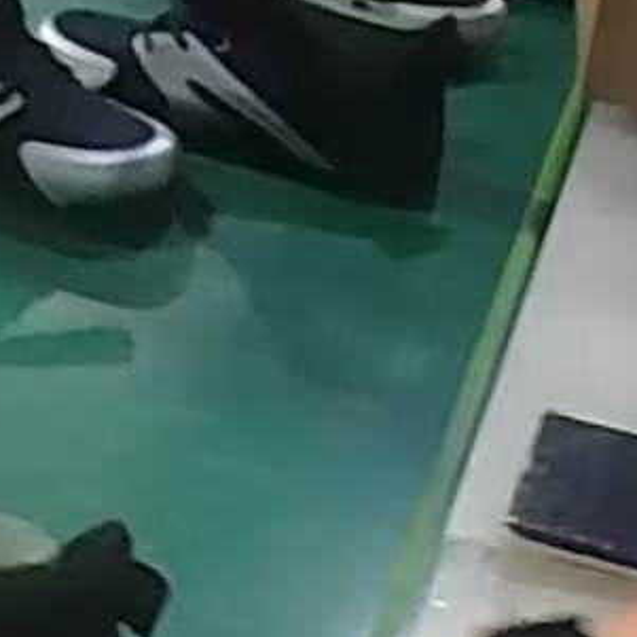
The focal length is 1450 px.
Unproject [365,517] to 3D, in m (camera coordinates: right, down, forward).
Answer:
(0.020, 0.086, 0.631)

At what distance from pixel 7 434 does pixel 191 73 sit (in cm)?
28.3

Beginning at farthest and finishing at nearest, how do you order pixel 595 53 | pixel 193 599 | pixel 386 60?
pixel 386 60 → pixel 595 53 → pixel 193 599

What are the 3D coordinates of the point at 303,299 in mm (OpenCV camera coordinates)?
(-7, -10, 747)

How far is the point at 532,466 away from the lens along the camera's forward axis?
554 mm

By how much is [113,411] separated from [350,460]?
0.356ft

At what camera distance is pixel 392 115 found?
3.298 feet

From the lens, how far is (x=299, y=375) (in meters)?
0.697

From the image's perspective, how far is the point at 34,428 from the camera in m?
0.655

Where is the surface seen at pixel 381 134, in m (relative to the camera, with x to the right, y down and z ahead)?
(0.045, -0.130, 1.023)

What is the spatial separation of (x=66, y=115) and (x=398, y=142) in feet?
0.994

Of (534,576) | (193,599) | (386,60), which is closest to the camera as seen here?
(534,576)

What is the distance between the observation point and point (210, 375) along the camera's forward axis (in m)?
0.684

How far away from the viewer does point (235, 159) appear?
84.5cm

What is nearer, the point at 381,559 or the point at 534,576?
the point at 534,576

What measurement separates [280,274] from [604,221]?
0.561ft

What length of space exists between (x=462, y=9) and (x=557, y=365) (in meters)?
0.419

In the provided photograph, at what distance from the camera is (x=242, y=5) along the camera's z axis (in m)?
0.861

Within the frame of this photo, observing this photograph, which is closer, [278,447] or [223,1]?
[278,447]

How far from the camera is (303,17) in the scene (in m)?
0.849

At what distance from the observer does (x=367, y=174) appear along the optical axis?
41.87 inches

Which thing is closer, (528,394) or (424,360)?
(528,394)

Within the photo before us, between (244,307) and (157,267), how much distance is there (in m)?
0.062
